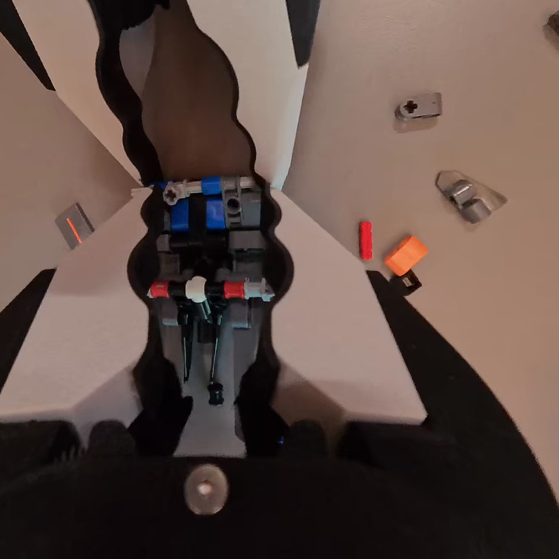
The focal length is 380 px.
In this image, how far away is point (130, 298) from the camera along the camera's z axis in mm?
80

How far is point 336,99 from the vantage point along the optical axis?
0.512ft

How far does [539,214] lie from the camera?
15.9 centimetres

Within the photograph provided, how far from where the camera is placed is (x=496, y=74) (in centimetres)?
15.0

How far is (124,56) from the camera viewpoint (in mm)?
127

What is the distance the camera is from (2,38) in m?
0.163

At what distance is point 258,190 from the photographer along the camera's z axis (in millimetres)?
150

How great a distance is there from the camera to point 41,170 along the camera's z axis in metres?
0.175

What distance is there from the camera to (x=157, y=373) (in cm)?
7.8
